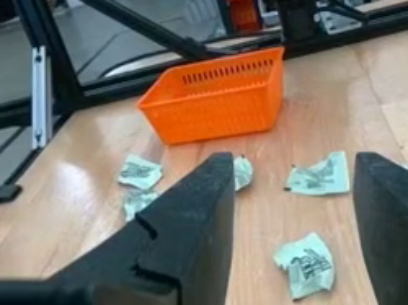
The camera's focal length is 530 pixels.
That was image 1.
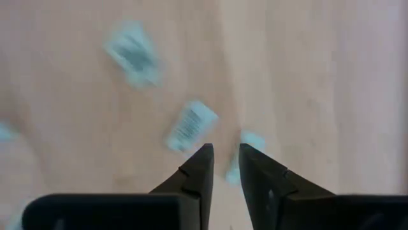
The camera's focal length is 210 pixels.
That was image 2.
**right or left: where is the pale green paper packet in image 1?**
right

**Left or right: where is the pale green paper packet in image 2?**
left

